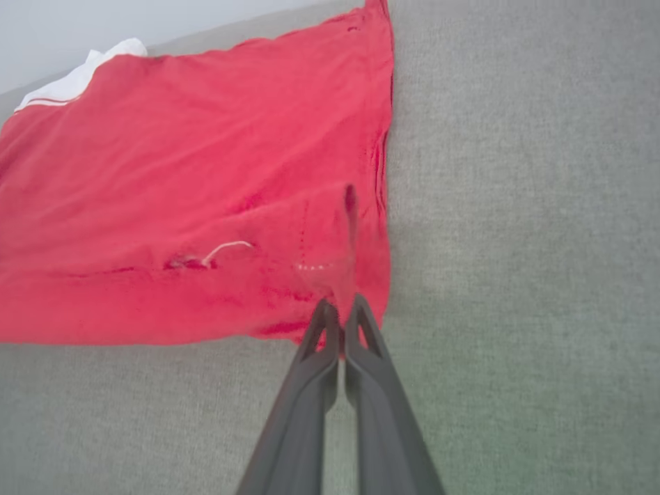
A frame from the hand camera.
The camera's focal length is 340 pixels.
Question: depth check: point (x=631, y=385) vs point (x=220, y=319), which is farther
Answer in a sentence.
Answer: Point (x=220, y=319) lies farther out.

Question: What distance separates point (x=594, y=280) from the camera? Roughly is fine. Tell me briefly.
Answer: Roughly 0.15m from the viewpoint.

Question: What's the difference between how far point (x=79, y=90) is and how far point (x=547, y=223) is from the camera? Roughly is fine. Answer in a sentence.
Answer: I'd say 0.18m.

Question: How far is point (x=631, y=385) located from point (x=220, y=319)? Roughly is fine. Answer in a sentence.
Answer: It's about 0.19m.

